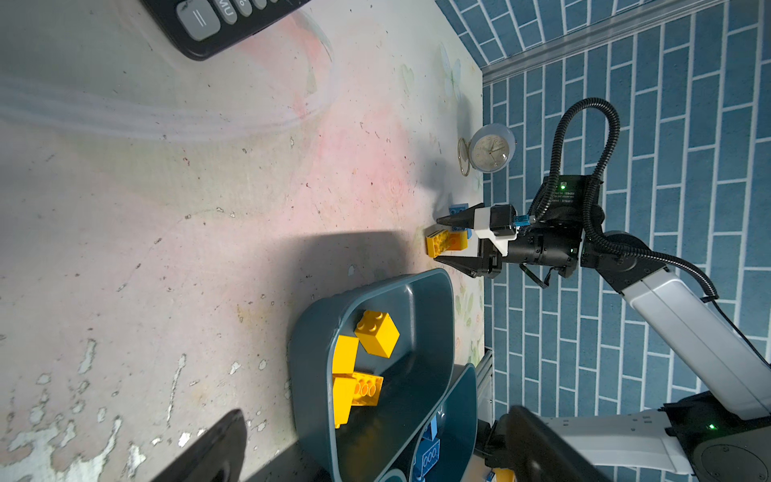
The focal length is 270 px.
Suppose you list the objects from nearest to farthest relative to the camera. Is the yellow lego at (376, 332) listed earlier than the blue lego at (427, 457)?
yes
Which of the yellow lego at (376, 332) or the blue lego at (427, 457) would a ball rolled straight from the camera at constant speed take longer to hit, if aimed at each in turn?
the blue lego
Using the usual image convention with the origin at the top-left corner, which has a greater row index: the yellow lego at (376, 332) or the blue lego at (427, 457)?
the blue lego
